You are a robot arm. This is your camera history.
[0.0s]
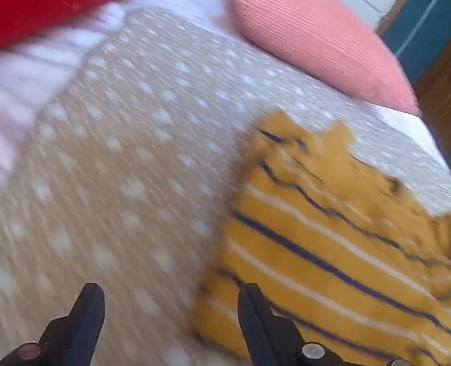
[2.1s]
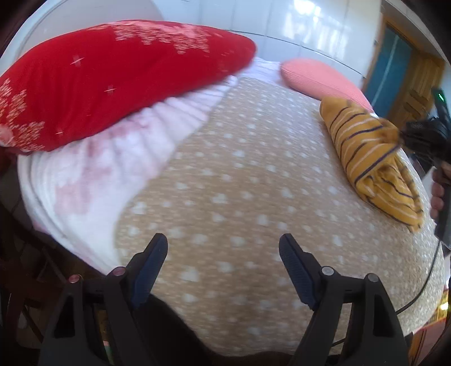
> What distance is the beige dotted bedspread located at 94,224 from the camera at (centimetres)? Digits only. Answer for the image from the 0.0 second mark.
18.1
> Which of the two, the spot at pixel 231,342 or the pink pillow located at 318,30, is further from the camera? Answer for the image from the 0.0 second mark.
pink pillow located at 318,30
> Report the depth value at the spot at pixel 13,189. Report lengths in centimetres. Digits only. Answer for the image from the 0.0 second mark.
16.5
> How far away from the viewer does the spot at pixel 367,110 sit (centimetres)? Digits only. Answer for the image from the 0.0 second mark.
59.2
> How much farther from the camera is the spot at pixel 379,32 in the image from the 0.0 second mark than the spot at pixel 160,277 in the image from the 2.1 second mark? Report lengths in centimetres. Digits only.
222.7
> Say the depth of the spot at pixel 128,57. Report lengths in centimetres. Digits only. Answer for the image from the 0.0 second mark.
31.7
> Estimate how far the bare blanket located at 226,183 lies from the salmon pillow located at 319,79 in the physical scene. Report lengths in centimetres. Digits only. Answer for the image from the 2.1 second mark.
57.6
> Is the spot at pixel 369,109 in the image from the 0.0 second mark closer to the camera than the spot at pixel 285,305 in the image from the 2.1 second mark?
no
